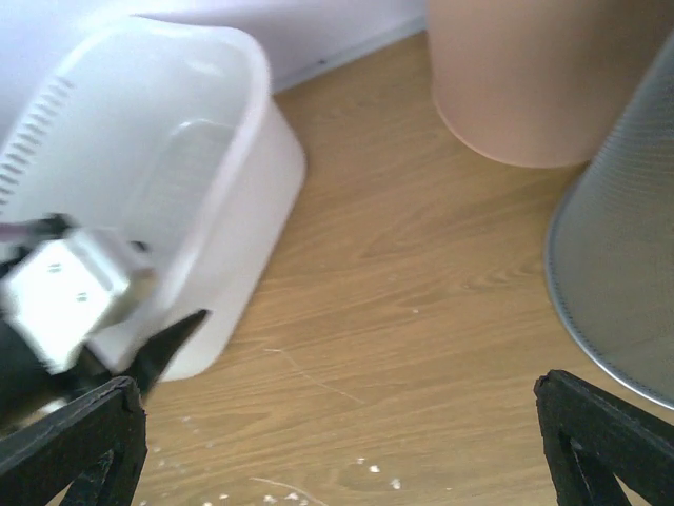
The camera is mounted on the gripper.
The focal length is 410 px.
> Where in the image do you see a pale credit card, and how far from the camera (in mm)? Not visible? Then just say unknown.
unknown
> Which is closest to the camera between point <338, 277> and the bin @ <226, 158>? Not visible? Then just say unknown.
The bin @ <226, 158>, it seems.
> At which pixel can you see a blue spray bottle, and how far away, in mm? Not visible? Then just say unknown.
unknown
